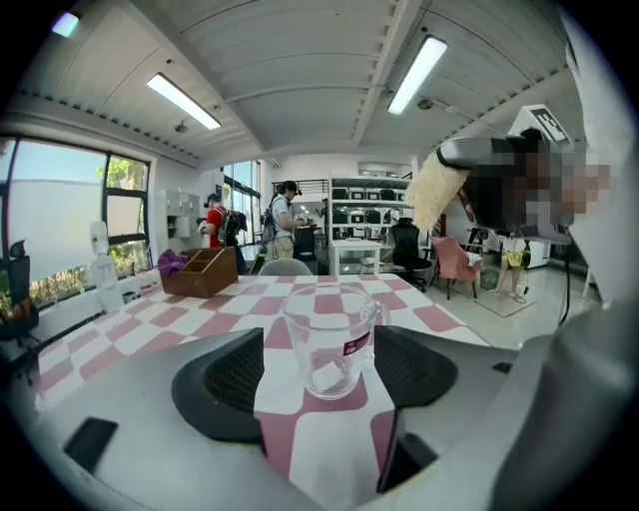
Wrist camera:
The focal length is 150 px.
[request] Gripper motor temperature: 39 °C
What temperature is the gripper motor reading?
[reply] The gripper motor reads 39 °C.
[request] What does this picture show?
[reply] A gripper is positioned around a clear glass cup on a checked table in a bright room with people in the background.
[request] how far away is point (x=180, y=240) from the cup at (x=333, y=340)
Answer in feet. Digits only.
[reply] 11.2
[request] What's the range from the camera to the cup at (x=333, y=340) in feet? Digits only.
[reply] 0.3
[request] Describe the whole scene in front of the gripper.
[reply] A clear glass cup with a handle stands between the gripper's jaws on a table with a pink and white checked cover, with a brown box behind it. Beyond the table is a bright room with windows on the left, shelves, chairs and two people standing at the back. Part of another person, with a blurred-out face, is close by on the right.
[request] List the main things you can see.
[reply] Gripper jaws, glass cup, checked table, brown box, chairs, shelves, windows, ceiling lights, people
[request] Which is nearest the camera out of point (x=248, y=306) and point (x=209, y=148)?
[reply] point (x=248, y=306)
